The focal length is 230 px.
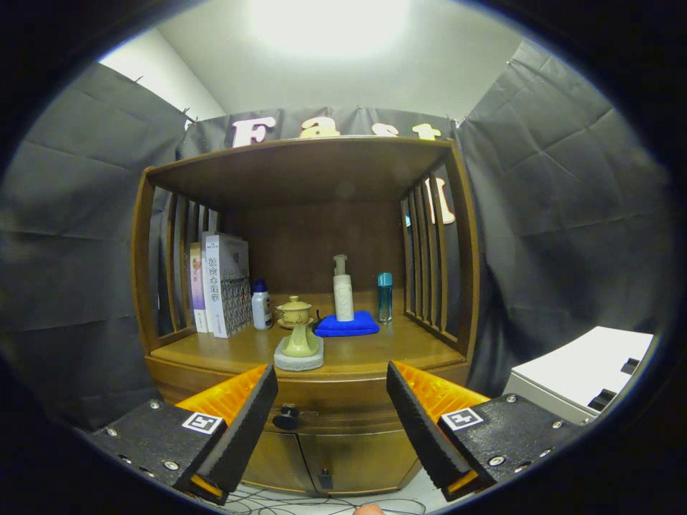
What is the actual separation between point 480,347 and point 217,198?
4.385 feet

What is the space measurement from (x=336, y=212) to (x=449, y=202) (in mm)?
795

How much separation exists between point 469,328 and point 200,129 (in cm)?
169.5

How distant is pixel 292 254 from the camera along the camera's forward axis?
63.5 cm

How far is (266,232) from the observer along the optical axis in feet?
2.085

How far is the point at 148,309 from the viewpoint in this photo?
29.2cm

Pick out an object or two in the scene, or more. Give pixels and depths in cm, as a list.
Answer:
- flat wooden countertop (378, 354): 35.0 cm
- saucer (283, 325): 50.7 cm
- blue cap (260, 286): 50.6 cm
- tall white pump bottle (343, 290): 55.0 cm
- small round dark knob (286, 416): 24.5 cm
- folded blue cloth (348, 325): 47.5 cm

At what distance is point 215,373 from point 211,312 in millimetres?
184

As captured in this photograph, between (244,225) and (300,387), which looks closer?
(300,387)

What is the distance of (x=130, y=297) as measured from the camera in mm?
629

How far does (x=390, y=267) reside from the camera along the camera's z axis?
2.119 feet

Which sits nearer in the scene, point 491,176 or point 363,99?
point 491,176

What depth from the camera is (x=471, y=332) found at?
10.97 inches

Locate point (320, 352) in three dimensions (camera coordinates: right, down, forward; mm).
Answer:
(-32, 160, 318)

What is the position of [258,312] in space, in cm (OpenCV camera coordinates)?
(-19.0, 14.3, 49.0)

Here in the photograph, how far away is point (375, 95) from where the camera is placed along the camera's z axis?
1.553 metres

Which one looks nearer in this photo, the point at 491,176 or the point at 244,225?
the point at 244,225

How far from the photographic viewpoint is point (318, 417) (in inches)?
10.65
